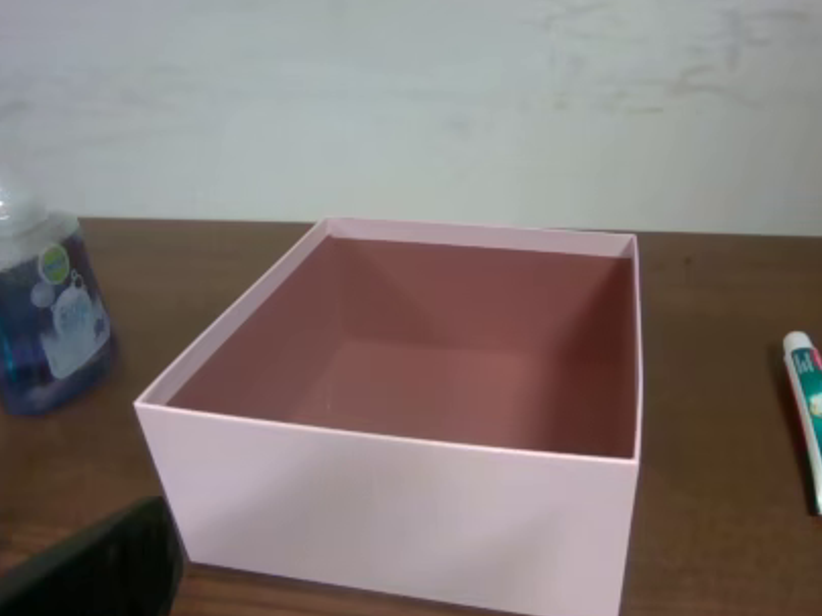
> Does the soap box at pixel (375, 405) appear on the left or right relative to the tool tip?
Left
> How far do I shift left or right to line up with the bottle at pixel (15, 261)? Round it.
Left: 10 inches
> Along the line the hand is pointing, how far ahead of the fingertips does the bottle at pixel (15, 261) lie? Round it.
10 inches
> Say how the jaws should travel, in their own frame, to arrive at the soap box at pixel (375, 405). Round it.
Left: 3 inches, down: 6 inches, forward: 10 inches
